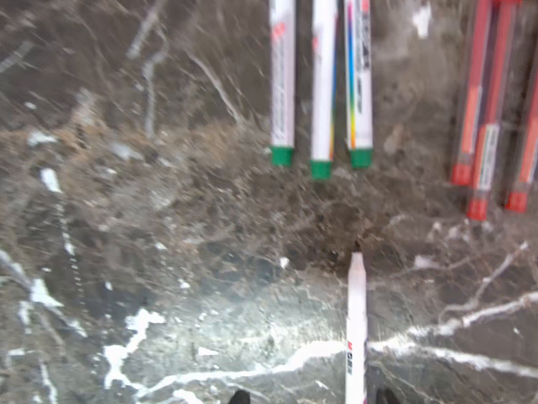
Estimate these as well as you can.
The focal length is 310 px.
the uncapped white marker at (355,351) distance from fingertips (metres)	0.06
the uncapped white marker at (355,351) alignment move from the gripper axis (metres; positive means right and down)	[0.02, 0.04]
